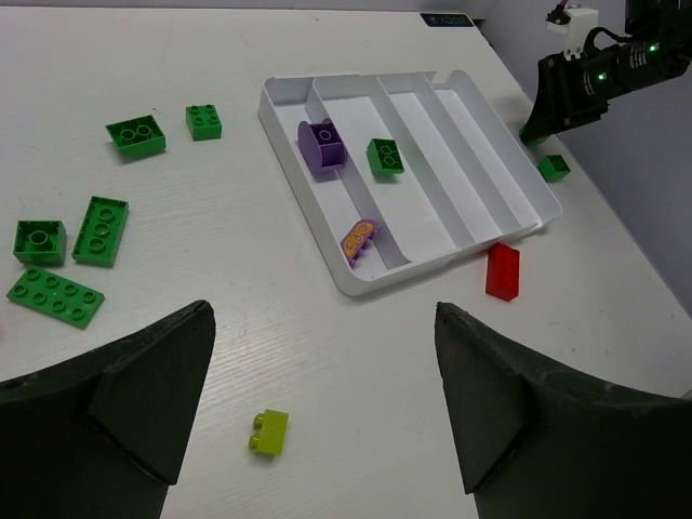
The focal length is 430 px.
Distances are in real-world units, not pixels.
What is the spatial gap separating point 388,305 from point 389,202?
5.17 inches

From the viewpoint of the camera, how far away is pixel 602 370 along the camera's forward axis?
1.639 feet

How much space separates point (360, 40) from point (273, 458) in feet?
1.917

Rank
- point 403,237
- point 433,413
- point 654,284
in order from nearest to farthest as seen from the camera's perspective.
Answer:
1. point 433,413
2. point 403,237
3. point 654,284

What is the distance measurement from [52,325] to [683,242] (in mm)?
801

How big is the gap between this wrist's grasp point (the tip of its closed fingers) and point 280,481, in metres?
0.258

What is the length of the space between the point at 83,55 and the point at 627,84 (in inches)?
24.56

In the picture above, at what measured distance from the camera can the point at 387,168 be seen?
51.0cm

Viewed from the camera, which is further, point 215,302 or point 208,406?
point 215,302

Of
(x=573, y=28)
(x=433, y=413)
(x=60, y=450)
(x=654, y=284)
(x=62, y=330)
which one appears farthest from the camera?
(x=654, y=284)

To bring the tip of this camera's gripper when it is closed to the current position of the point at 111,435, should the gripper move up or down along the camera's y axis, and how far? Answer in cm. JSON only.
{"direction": "down", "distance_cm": 1.8}

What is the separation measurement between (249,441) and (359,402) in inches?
4.19

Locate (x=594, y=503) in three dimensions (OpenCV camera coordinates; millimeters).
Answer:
(37, 35, 61)

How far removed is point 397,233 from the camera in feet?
1.613

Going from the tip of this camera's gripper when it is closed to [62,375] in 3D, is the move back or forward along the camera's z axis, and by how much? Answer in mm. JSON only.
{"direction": "back", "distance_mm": 67}

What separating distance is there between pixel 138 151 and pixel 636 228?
72.2 centimetres

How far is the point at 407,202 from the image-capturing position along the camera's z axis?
51.8cm

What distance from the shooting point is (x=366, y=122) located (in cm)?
55.9

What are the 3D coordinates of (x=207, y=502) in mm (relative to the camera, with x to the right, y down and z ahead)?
(-101, 184, 324)

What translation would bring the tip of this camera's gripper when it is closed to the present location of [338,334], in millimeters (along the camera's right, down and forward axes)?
(6, 53, 270)

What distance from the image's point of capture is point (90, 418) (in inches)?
3.03

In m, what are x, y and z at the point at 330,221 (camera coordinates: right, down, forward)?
(-0.008, -0.047, 0.473)

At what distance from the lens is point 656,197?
0.637 meters

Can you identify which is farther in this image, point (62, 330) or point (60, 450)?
point (62, 330)

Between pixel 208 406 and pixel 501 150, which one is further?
pixel 501 150

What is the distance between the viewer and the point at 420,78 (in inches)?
23.53

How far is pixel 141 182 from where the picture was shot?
0.427 metres
